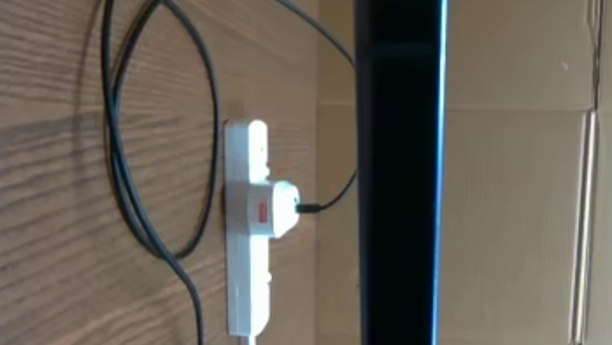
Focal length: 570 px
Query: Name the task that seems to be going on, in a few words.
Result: Plugging into or unplugging from a power strip
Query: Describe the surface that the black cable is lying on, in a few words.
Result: A brown wood-grain surface
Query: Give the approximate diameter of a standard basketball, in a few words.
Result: About 24 centimetres
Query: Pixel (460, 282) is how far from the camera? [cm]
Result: I'd say 90.3cm.
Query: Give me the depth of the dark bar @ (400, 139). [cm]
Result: Its depth is about 6.0cm.
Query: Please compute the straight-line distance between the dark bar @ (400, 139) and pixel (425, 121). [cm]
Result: Around 0.3cm.
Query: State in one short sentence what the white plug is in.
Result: The white plug is in the white power strip.
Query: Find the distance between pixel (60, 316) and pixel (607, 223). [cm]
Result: Best guess: 80.6cm.
